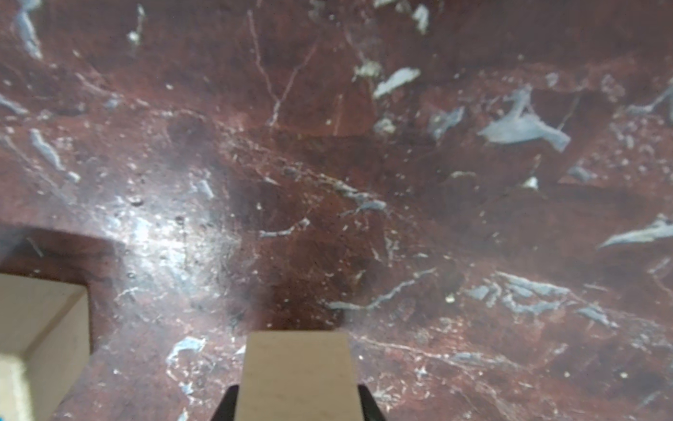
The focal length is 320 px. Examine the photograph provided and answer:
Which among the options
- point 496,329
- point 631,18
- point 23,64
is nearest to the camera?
point 23,64

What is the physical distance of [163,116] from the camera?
8.2 centimetres

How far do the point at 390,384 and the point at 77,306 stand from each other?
0.112 metres

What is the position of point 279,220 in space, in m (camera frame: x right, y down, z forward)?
(-0.018, 0.003, 0.097)

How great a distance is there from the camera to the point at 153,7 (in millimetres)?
73

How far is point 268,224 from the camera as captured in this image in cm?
9.7

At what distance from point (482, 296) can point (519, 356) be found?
33 millimetres

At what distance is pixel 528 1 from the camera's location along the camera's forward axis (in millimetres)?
87

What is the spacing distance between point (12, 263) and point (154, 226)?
47 millimetres

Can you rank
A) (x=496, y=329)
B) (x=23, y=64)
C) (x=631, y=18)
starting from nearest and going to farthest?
(x=23, y=64)
(x=631, y=18)
(x=496, y=329)

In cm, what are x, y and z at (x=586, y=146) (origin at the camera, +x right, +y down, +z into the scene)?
(7.1, -1.7, 10.3)

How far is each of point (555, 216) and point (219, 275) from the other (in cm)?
10.7

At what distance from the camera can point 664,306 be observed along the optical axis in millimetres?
130

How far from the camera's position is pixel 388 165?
0.315ft

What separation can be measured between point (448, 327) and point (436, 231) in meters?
0.037

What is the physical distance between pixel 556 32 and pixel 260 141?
80 mm

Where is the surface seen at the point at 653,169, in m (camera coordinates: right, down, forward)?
(0.093, -0.011, 0.109)

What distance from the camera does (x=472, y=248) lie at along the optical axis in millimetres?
110

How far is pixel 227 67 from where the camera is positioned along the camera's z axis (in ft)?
0.263

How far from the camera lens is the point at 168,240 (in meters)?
0.094

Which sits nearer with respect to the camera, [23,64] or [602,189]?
[23,64]

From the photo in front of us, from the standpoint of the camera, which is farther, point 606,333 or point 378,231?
point 606,333
